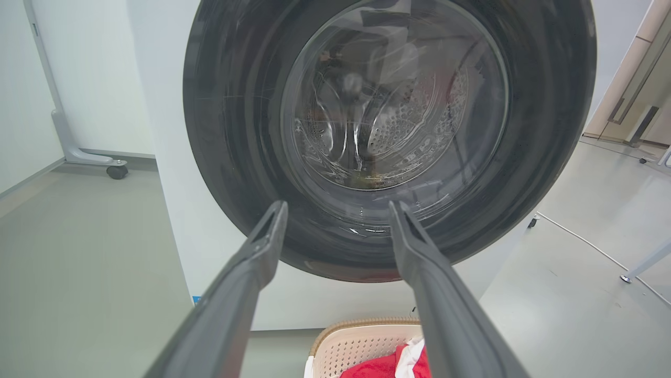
Q1. For the spot at pixel (x=134, y=172) and the spot at pixel (x=515, y=54), whose distance to the camera is larger?
A: the spot at pixel (x=515, y=54) B: the spot at pixel (x=134, y=172)
A1. B: the spot at pixel (x=134, y=172)

Q2. What's the depth of the spot at pixel (x=519, y=185) in this frame?
A: 37.8 centimetres B: 66.4 centimetres
A2. A: 37.8 centimetres

Q3. distance from the spot at pixel (x=369, y=144) to the spot at pixel (x=134, y=172)?
A: 418.3 centimetres B: 93.3 centimetres C: 44.1 centimetres D: 197.6 centimetres
A3. B: 93.3 centimetres

Q4. Could you estimate how far the spot at pixel (x=369, y=144) is from the camera?
A: 88.0 centimetres B: 422.3 centimetres C: 192.7 centimetres D: 40.1 centimetres
A4. D: 40.1 centimetres

Q5. How far back from the lens is the spot at pixel (x=104, y=352)?
A: 213.5 centimetres B: 97.9 centimetres C: 465.3 centimetres D: 44.9 centimetres
A5. D: 44.9 centimetres

Q6. Along the viewing direction, how far away is the spot at pixel (x=611, y=242)?
A: 111.5 centimetres B: 70.7 centimetres
A6. A: 111.5 centimetres

